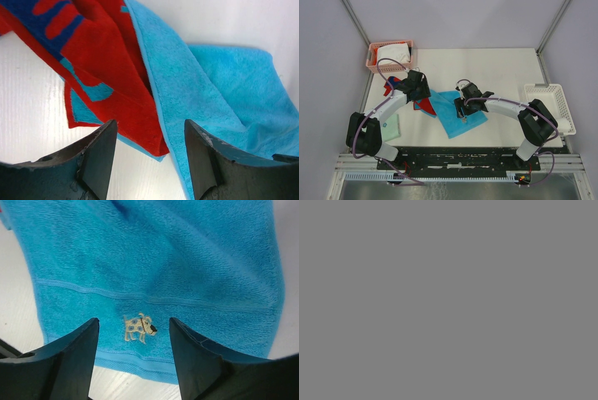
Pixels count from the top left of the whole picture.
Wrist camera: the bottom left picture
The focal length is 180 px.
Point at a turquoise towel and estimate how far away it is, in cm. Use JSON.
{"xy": [147, 262], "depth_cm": 15.9}
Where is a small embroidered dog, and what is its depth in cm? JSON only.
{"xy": [139, 328], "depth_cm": 18.7}
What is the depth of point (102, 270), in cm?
17.3
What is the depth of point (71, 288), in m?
0.189
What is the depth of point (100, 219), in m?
0.155
